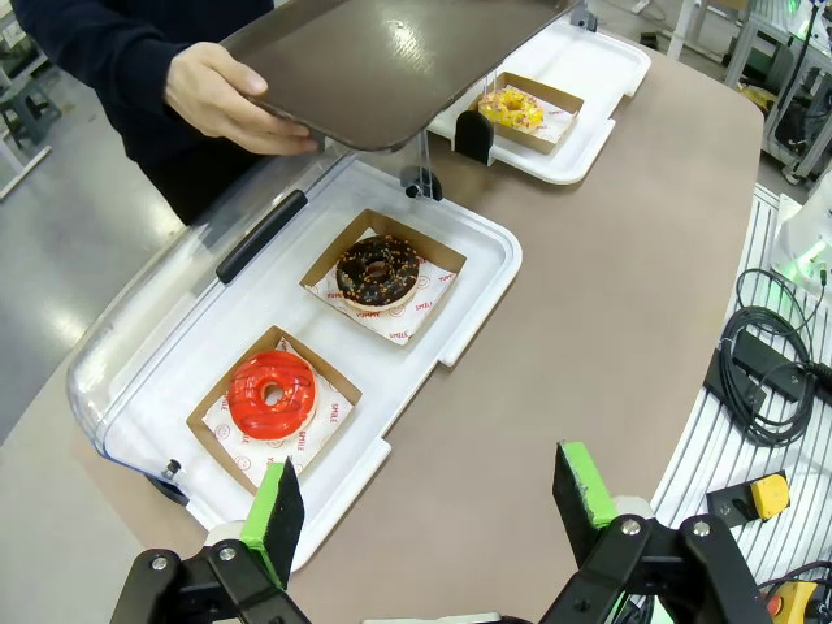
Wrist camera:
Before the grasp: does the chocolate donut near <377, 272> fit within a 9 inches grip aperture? yep
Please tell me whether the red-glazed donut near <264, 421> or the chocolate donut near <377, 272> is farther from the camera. chocolate donut
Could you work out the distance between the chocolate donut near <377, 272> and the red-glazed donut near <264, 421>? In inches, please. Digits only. 8.0
